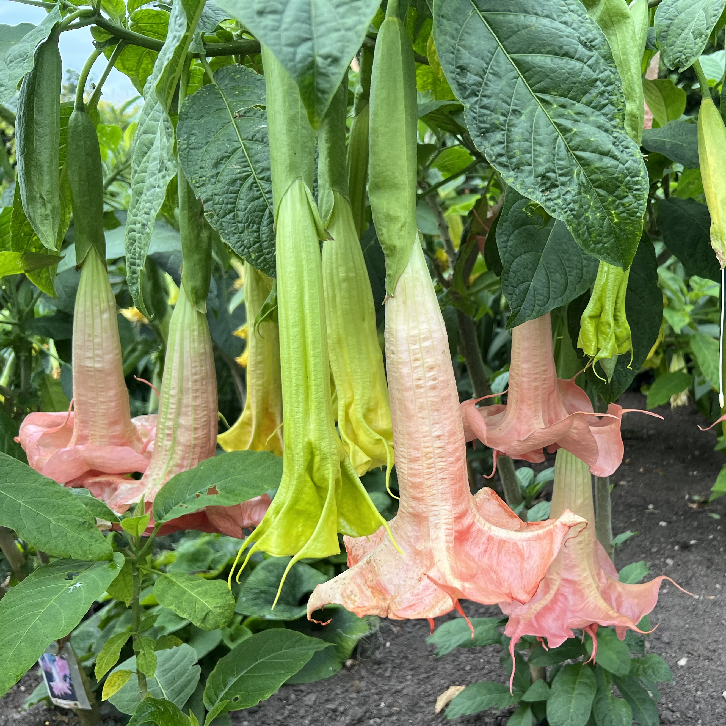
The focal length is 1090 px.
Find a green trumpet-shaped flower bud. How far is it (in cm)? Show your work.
Position in the image: (350, 307)
Opposite edges: (344, 77), (367, 470)
Apparent size = √((367 − 344)² + (470 − 77)²) = 394 px
Real size ≈ 24.7 cm
Depth = focal length × real size / apparent size = 1090 × 24.7 / 394 = 68.3 cm
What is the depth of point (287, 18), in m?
0.526
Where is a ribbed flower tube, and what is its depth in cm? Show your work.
Position in the image: (435, 491)
Opposite edges: (415, 244), (447, 610)
Apparent size = √((447 − 415)² + (610 − 244)²) = 367 px
Real size ≈ 21.7 cm
Depth = focal length × real size / apparent size = 1090 × 21.7 / 367 = 64.4 cm
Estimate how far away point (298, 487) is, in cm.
59.5
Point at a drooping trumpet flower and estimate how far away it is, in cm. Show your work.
Position in the image: (303, 355)
Opposite edges: (263, 46), (317, 555)
Apparent size = √((317 − 263)² + (555 − 46)²) = 512 px
Real size ≈ 27.9 cm
Depth = focal length × real size / apparent size = 1090 × 27.9 / 512 = 59.4 cm
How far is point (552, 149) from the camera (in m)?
0.615
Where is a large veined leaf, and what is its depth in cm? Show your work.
Position in the image: (231, 160)
Opposite edges: (215, 72), (265, 274)
Apparent size = √((265 − 215)² + (274 − 72)²) = 208 px
Real size ≈ 14.0 cm
Depth = focal length × real size / apparent size = 1090 × 14.0 / 208 = 73.4 cm
